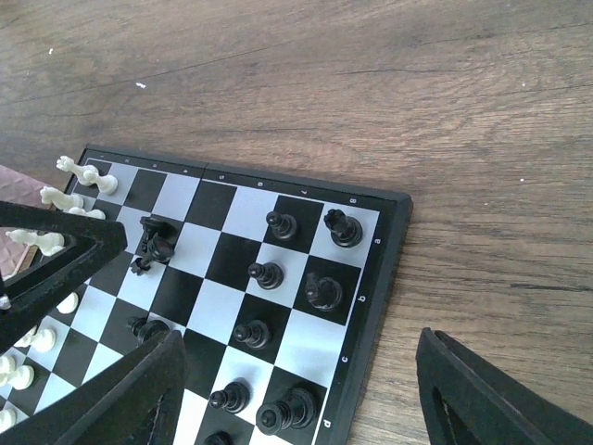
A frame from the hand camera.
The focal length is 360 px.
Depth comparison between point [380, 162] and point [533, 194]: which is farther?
Point [380, 162]

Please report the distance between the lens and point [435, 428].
8.3 cm

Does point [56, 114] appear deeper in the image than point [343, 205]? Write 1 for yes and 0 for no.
1

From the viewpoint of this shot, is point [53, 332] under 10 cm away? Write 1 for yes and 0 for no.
0

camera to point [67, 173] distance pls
34.3 cm

